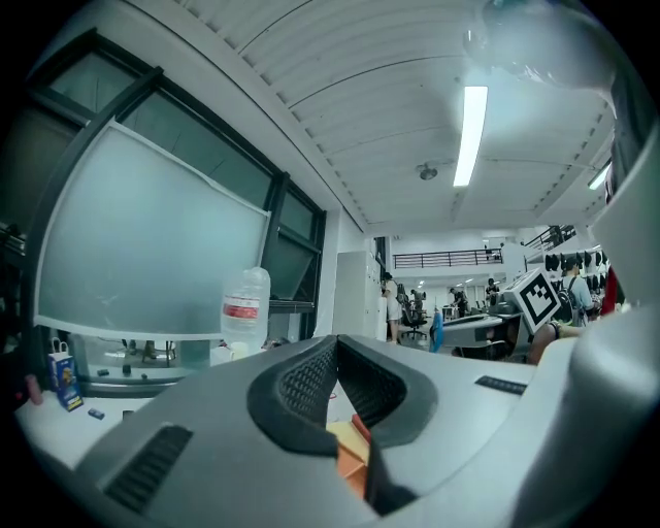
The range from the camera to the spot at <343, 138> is 145.6 centimetres.
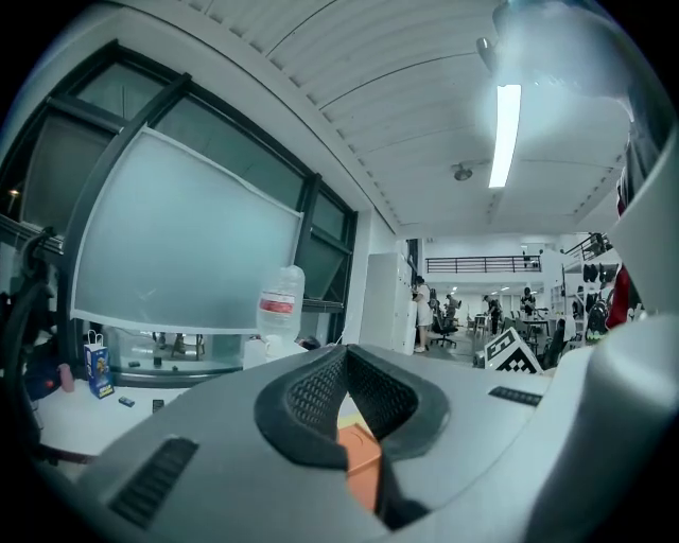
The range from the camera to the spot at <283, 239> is 149.5 centimetres.
